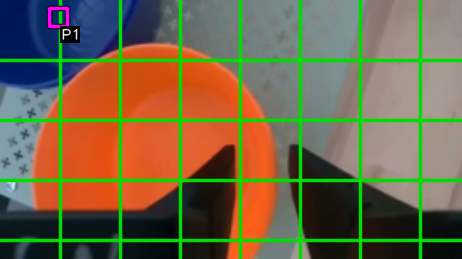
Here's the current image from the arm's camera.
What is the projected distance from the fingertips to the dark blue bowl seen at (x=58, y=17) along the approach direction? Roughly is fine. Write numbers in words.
four inches
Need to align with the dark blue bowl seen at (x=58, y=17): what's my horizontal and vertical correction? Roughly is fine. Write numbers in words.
left by five inches, up by two inches
